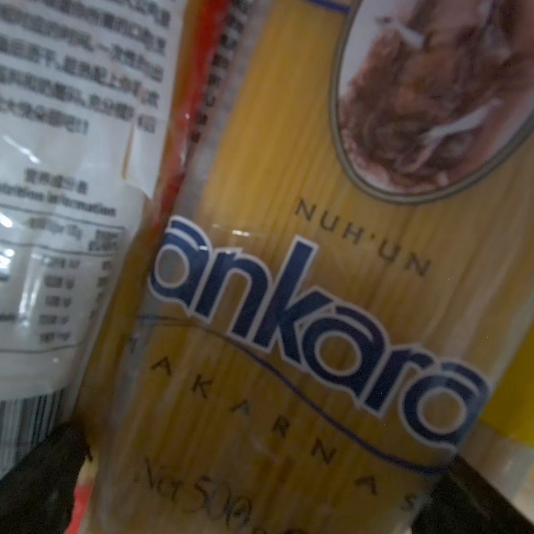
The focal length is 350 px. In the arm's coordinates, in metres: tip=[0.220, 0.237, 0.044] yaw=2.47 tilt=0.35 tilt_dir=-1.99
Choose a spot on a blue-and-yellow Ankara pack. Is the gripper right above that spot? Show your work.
Blue-and-yellow Ankara pack: pixel (310, 296)
Going straight down, the gripper lands at: (240, 437)
Error right in the image ≈ 0.016 m
Error up in the image ≈ 0.042 m
Image right, in the arm's axes = (cos(yaw), sin(yaw)) = (cos(2.47), sin(2.47)) = (-0.783, 0.622)
Image up, in the arm's axes = (-sin(yaw), cos(yaw)) = (-0.622, -0.783)
Move = error right × image right + error up × image up = 0.016 × (-0.783, 0.622) + 0.042 × (-0.622, -0.783) = (-0.039, -0.023) m
New position = tip + move = (0.220, 0.237) + (-0.039, -0.023) = (0.181, 0.214) m
Length of the move = √((-0.039)² + (-0.023)²) = 0.045 m
Lined up (within 0.02 m)? 0.045 ≥ 0.02, so no
